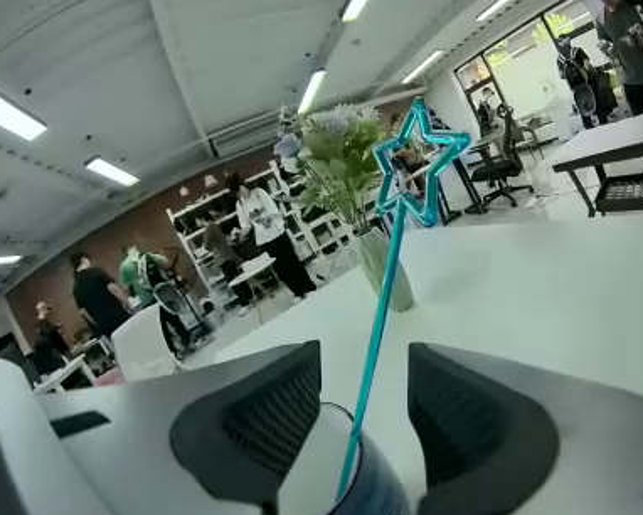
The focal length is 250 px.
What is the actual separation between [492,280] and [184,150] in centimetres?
515.2

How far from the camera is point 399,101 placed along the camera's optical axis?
15.567 ft

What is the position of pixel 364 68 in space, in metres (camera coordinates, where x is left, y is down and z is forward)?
(-0.771, -3.800, 4.210)

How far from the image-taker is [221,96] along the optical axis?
10.888ft

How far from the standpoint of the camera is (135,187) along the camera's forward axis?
4.437 metres

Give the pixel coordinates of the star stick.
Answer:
[382,286]

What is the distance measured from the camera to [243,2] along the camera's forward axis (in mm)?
1741

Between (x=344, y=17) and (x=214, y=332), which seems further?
(x=214, y=332)

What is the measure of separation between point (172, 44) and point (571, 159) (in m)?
3.120

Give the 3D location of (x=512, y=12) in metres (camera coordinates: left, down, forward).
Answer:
(-3.576, -4.666, 2.660)

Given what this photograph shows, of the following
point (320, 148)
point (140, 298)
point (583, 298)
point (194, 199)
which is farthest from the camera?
point (194, 199)

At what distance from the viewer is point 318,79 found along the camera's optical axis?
10.876ft

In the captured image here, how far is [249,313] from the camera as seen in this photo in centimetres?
401.3

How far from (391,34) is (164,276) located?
5.369 metres

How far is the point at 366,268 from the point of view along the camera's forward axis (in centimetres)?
35.8

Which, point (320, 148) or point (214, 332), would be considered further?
point (214, 332)

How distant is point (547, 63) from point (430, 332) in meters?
6.095

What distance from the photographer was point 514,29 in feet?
9.303
